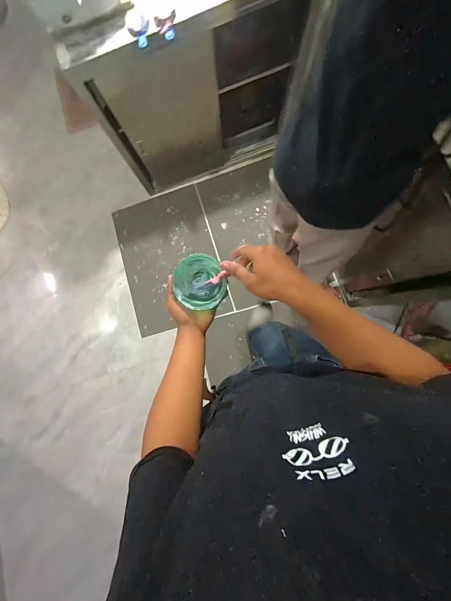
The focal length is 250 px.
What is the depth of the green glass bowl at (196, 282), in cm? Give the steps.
Opposite edges: (198, 253), (198, 311)
Physical size ≈ 13.2 cm
Size in the image = 311 − 253 = 58 px
Depth = focal length × physical size / size in the image = 250 × 13.2 / 58 = 56.9 cm
